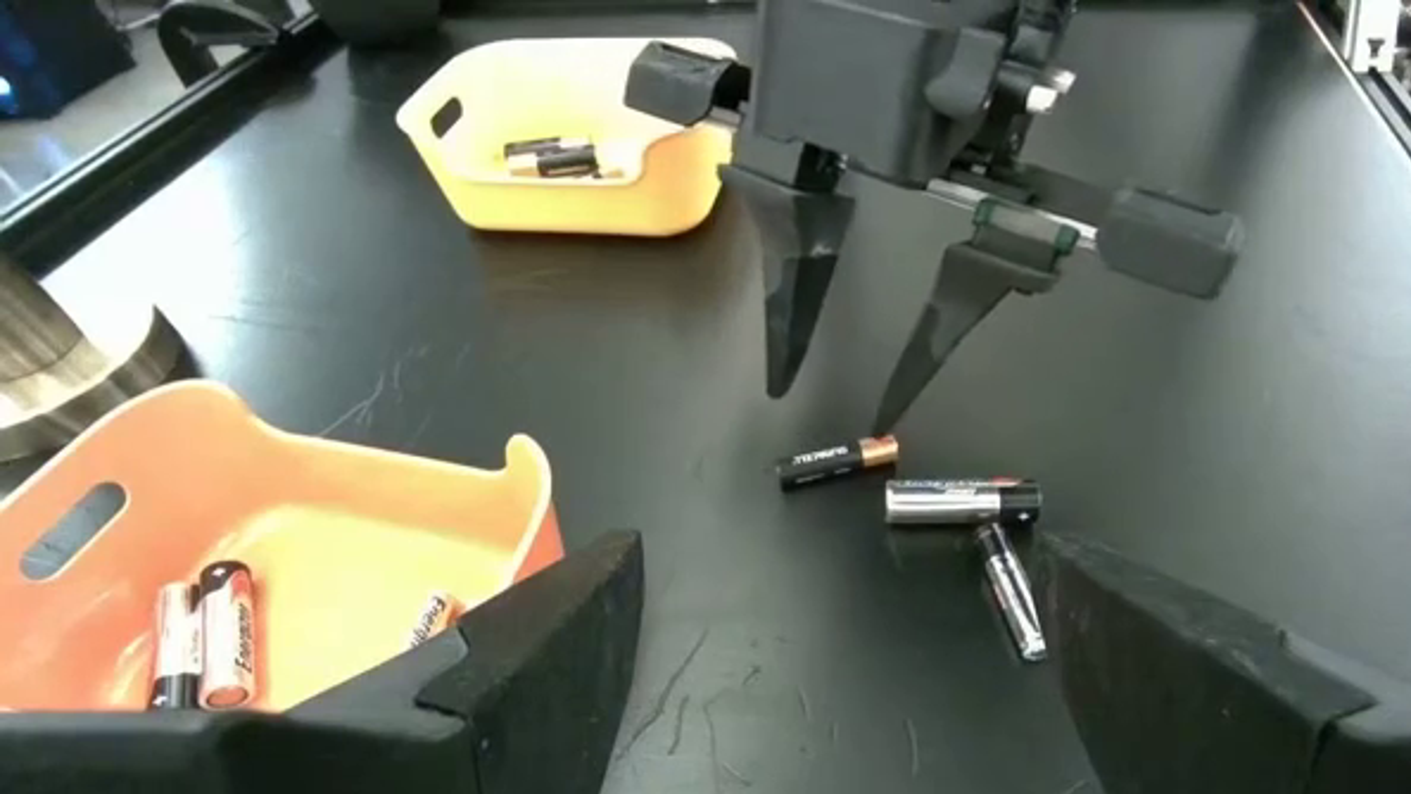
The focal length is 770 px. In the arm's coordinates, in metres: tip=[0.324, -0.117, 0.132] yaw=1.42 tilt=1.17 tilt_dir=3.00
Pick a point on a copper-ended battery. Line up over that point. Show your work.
Copper-ended battery: at (837, 459)
Spot straight below the gripper: below the image
Gap right in the image ≈ 0.011 m
Gap up in the image ≈ 0.133 m
Image right, in the arm's axes = (cos(yaw), sin(yaw)) = (cos(1.42), sin(1.42)) = (0.150, 0.989)
Image up, in the arm's axes = (-sin(yaw), cos(yaw)) = (-0.989, 0.150)
Move = gap right × image right + gap up × image up = 0.011 × (0.150, 0.989) + 0.133 × (-0.989, 0.150) = (-0.130, 0.031) m
Goal = tip + move = (0.324, -0.117) + (-0.130, 0.031) = (0.194, -0.086) m
Length of the move = √((-0.130)² + 0.031²) = 0.134 m
Lined up already (within 0.02 m)? 0.134 ≥ 0.02, so no
